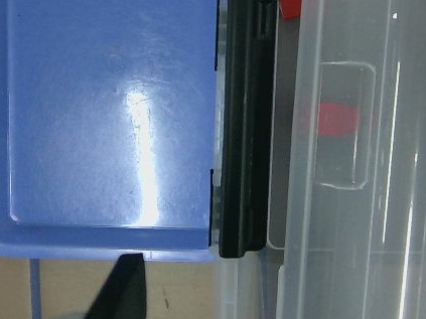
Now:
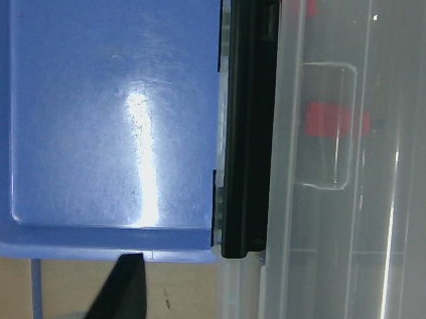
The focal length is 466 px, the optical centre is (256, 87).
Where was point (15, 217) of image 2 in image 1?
[13, 218]
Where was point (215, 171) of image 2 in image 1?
[212, 170]
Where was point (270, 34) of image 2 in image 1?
[267, 33]
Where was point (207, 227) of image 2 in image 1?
[205, 227]
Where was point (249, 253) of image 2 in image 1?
[247, 252]
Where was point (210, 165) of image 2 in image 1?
[208, 164]
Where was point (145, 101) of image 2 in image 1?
[143, 100]
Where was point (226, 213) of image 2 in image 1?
[223, 213]
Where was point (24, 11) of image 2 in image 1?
[22, 11]
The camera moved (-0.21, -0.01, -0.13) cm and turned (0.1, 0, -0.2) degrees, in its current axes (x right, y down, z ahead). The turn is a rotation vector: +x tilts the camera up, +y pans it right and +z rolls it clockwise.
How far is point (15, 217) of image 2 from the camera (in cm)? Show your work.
Same point in image 1: (13, 218)
Lens distortion: small
With the camera's turn undone = (13, 218) rotated by (-0.1, 0, 0.2) degrees = (12, 218)
Shift in x = 12 − 15 = -3 px, too small to triangulate
Estimated depth ≈ 48.1 cm
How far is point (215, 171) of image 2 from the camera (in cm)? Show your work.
Same point in image 1: (212, 170)
Lens distortion: small
With the camera's turn undone = (212, 170) rotated by (-0.1, 0, 0.2) degrees = (212, 171)
Shift in x = 212 − 215 = -3 px, too small to triangulate
Estimated depth ≈ 32.8 cm
